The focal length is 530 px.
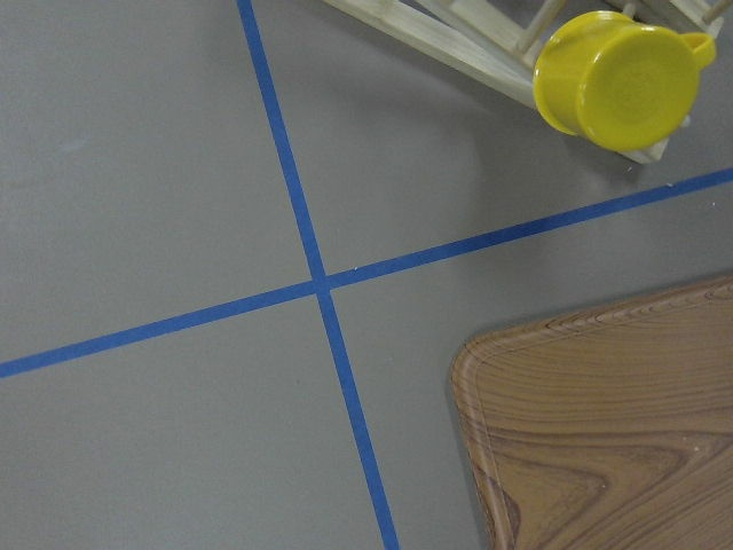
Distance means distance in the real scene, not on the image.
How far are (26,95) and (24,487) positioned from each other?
0.892 ft

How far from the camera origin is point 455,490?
1.208 feet

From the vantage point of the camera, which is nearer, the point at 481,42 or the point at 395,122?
the point at 481,42

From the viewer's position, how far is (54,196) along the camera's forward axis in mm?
370

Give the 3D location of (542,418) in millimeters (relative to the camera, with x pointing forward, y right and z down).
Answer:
(357, 118, 95)

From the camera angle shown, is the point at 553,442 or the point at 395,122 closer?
the point at 553,442

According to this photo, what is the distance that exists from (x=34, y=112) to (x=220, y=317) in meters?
0.195

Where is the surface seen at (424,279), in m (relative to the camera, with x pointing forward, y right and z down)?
(0.376, 0.041, 0.001)

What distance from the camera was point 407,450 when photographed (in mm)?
369

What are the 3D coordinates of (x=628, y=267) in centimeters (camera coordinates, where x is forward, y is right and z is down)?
(38.1, 18.7, -0.7)

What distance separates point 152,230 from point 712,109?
416mm

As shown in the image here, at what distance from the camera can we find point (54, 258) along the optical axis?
14.48 inches

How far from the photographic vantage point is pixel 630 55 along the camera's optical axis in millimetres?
280

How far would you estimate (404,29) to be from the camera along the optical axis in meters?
0.371

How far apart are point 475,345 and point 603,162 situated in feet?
0.538

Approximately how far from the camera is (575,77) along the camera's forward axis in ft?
0.970

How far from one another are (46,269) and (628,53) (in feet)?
1.270

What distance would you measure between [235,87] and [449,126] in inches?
6.12

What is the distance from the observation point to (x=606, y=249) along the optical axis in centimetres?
38.1

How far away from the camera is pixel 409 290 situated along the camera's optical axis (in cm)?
37.5
